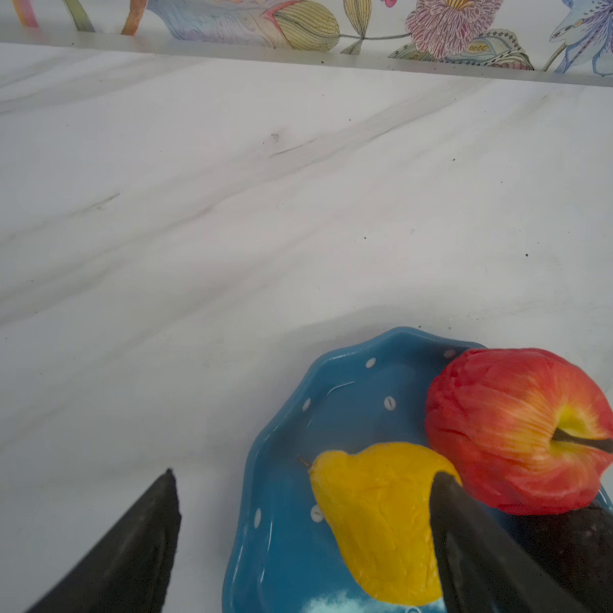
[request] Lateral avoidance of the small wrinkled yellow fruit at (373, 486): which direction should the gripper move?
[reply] Left
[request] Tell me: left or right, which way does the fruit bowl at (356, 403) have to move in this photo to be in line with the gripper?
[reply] Left
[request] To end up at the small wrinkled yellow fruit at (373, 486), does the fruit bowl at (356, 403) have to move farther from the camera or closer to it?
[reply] Closer
